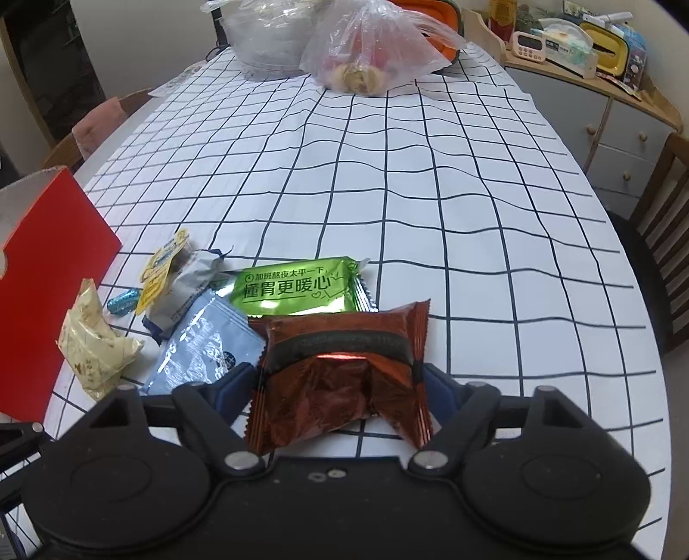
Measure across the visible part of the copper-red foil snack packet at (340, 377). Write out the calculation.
True span: about 6.7 cm
Edges: (259, 381), (422, 374)
Apparent span = sqrt((422 - 259)^2 + (381 - 374)^2) = 163 px
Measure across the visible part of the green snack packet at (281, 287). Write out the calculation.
True span: about 9.5 cm
Edges: (217, 292), (362, 283)
Apparent span = sqrt((362 - 217)^2 + (292 - 283)^2) = 145 px
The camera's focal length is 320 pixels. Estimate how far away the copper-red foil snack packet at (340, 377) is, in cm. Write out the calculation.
Distance from the camera = focal length * true span / apparent span = 320 * 6.7 / 163 = 13.2 cm
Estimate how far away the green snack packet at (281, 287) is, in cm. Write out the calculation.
Distance from the camera = focal length * true span / apparent span = 320 * 9.5 / 145 = 21.0 cm
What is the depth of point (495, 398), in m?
0.08
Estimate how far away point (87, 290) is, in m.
0.18
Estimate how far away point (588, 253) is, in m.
0.21
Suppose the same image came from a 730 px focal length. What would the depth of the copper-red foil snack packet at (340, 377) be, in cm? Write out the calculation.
Distance from the camera = focal length * true span / apparent span = 730 * 6.7 / 163 = 30.0 cm
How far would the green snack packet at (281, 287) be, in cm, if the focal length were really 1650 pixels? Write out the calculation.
Distance from the camera = focal length * true span / apparent span = 1650 * 9.5 / 145 = 108.1 cm
